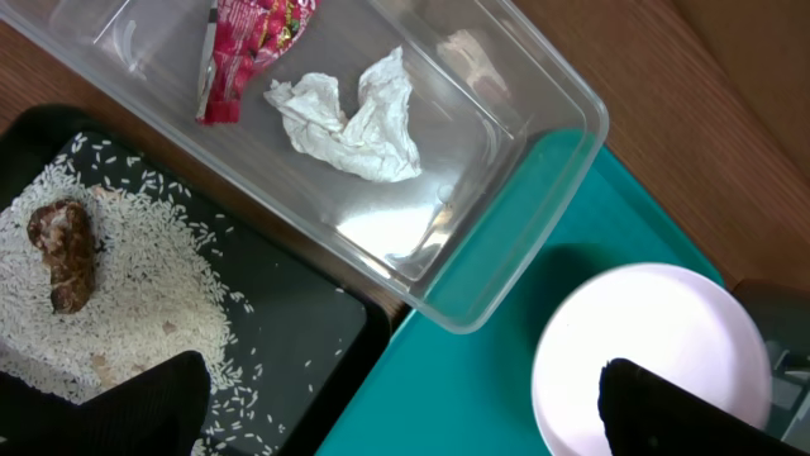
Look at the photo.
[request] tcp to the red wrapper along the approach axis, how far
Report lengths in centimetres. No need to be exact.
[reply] 24 cm
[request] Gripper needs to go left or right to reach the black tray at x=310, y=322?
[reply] left
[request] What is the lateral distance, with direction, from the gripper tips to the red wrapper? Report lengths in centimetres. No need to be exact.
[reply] left by 10 cm
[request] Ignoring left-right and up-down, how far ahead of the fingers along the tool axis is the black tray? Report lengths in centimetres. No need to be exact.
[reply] 19 cm
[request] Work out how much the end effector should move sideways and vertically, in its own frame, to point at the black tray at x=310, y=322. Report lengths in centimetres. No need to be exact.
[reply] left by 8 cm; down by 14 cm
